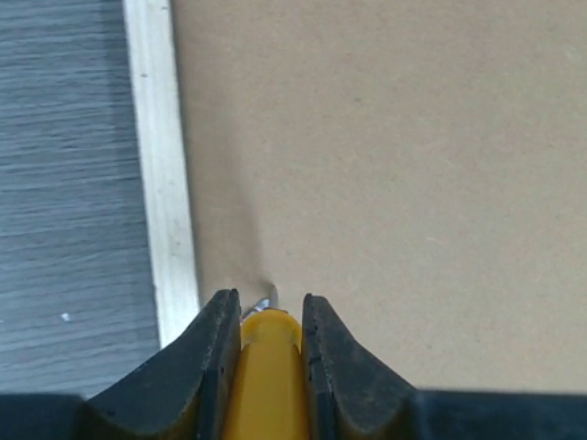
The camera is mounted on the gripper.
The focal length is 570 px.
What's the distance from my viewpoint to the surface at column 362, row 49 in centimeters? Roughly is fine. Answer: 22
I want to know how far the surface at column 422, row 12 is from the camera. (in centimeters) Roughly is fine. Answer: 22
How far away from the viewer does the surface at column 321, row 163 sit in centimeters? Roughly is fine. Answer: 22
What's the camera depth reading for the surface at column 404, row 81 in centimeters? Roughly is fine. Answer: 22
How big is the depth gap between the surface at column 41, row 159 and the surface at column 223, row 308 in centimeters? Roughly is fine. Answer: 9
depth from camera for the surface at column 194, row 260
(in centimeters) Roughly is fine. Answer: 21
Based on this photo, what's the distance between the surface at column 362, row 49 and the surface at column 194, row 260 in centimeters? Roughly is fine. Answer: 10
